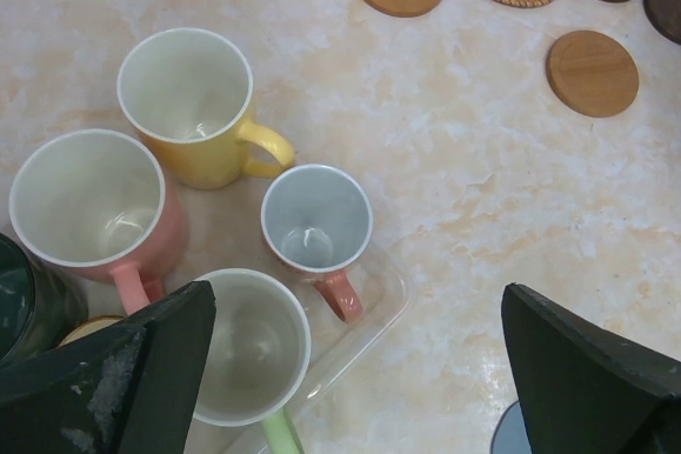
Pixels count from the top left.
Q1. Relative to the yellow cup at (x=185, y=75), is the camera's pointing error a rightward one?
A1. yes

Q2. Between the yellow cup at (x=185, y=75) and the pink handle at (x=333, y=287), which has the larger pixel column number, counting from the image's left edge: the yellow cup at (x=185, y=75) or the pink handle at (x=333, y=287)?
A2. the pink handle

